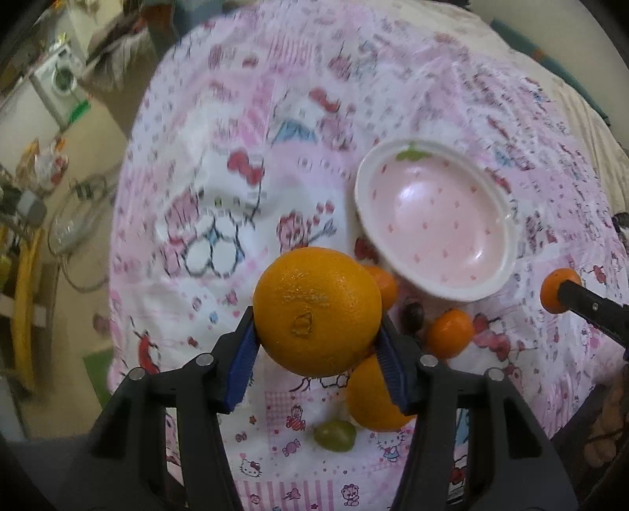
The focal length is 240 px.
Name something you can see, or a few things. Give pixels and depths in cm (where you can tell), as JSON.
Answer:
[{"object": "dark grape", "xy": [412, 314], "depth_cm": 18.7}, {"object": "cluttered room floor", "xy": [59, 243]}, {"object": "green grape", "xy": [333, 435], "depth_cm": 13.8}]

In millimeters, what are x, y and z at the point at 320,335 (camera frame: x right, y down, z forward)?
(2, 33, 92)

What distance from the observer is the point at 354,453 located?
14.4 centimetres

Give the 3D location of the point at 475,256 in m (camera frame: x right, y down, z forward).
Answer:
(0.174, 0.004, 0.224)

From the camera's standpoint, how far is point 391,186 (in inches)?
9.82

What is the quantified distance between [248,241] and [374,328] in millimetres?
141

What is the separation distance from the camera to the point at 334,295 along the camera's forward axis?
0.094m

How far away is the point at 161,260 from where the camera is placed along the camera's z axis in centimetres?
18.6

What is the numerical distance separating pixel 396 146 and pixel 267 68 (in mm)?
248

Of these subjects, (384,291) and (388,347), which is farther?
(384,291)

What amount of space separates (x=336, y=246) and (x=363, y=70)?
34.4cm

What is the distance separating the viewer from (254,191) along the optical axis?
214 millimetres

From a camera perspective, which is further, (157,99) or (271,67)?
(271,67)

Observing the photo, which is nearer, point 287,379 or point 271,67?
point 287,379

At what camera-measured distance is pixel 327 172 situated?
232 mm

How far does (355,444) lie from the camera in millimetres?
149

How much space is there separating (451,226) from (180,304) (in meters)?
0.279

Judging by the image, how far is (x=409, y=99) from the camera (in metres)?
0.290
